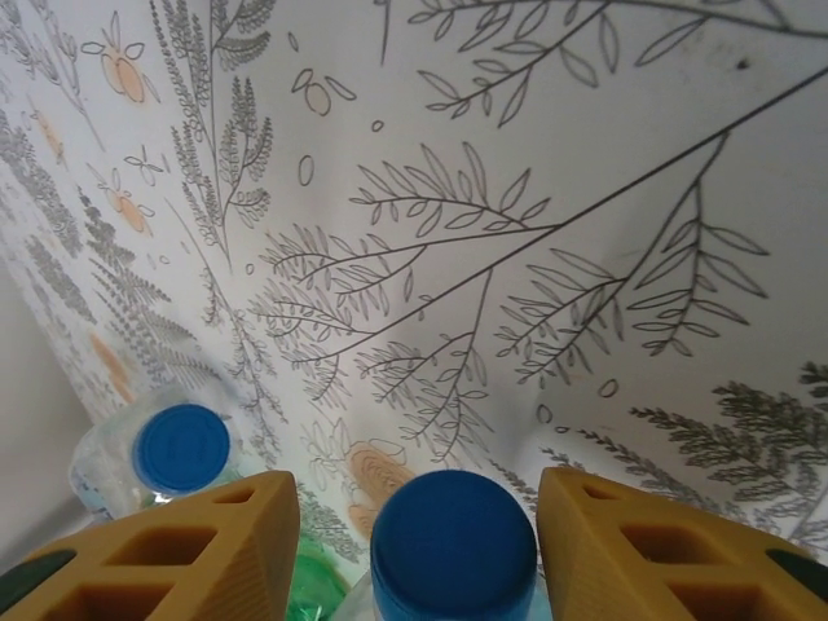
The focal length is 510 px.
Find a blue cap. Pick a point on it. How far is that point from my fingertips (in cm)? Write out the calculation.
Where the fingertips would meet: at (418, 495), depth ~ 9.4 cm
Blue cap: at (453, 537), depth ~ 8.7 cm
Forward = object depth - fingertip depth = 8.7 - 9.4 = -0.7 cm
Right of the fingertips ~ 0.6 cm
Down from the fingertips ~ 0.5 cm
Total distance = sqrt(forward**2 + right**2 + down**2) = sqrt((-0.7)**2 + 0.6**2 + 0.5**2) = 1.0 cm
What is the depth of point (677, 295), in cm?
7.0
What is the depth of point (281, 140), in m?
0.103
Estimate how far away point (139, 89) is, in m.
0.126
